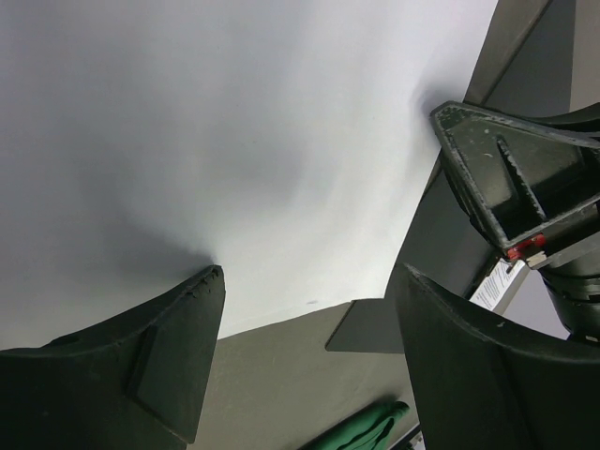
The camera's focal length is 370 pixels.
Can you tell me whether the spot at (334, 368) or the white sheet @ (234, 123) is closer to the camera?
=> the white sheet @ (234, 123)
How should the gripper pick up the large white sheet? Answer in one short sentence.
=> Grip it gently by an edge so it doesn't crease or tear.
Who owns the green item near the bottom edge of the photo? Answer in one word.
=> Unknown
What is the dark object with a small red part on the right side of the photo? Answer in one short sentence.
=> It looks like part of a robot arm or gripper, with a dark, scuffed casing.
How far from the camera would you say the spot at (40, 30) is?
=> approximately 80 mm
